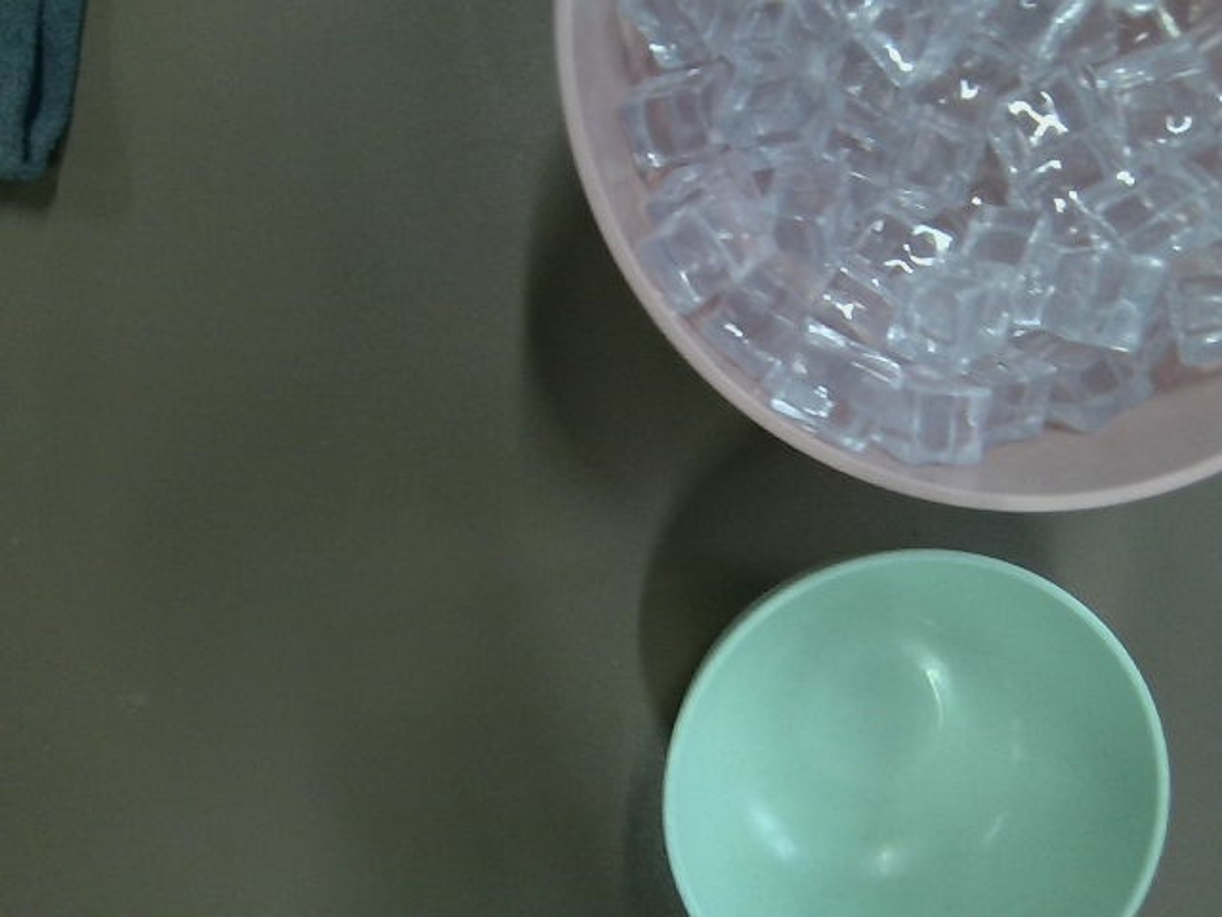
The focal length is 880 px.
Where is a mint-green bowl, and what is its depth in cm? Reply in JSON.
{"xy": [919, 736], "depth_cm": 29.8}
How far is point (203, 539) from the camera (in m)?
0.283
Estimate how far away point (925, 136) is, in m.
0.236
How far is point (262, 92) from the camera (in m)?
0.274
